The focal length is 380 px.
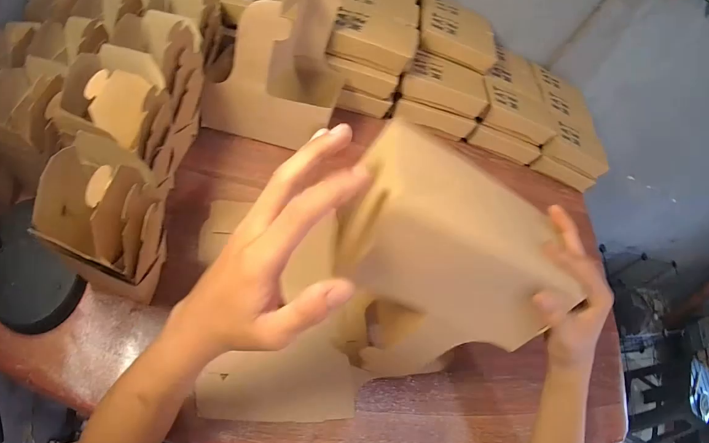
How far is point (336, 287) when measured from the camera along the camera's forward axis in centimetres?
20.1

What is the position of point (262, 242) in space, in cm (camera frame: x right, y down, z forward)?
(-5.1, 1.2, 20.5)

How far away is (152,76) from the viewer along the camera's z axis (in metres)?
0.30

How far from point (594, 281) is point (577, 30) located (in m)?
0.66

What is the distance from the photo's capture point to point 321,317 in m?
0.20

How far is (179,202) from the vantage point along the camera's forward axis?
0.46m

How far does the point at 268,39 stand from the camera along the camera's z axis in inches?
15.10

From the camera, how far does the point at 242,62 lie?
1.326 ft

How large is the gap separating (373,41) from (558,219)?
0.36 m

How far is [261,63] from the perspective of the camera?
1.349ft

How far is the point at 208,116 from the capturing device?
0.49 m

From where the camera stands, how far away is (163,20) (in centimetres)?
35.7

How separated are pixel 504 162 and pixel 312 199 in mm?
570

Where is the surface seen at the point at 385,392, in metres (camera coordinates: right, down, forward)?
(0.033, 0.193, 0.395)

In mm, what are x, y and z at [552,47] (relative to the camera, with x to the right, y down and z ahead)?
(434, -381, 684)
